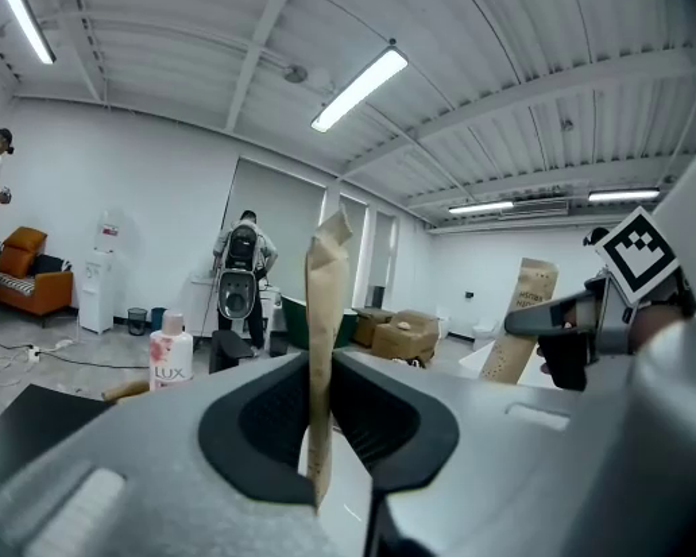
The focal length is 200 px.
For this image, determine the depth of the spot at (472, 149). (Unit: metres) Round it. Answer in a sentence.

Measured from the camera, the spot at (472, 149) is 2.27 metres away.

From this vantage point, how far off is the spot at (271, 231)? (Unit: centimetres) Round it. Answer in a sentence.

The distance between the lens and the spot at (271, 231) is 293 centimetres.

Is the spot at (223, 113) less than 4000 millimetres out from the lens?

Yes

